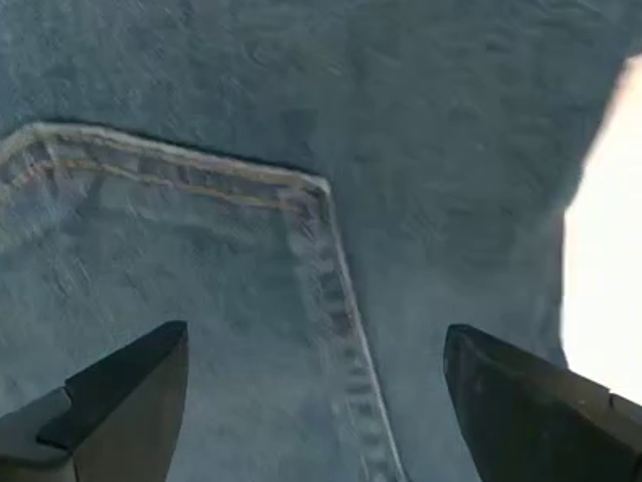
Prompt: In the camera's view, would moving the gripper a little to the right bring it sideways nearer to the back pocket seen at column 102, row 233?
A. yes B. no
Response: B.

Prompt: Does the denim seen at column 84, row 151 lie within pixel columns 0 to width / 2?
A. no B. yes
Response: B.

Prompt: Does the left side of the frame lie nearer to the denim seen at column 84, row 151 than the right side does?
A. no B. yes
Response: B.

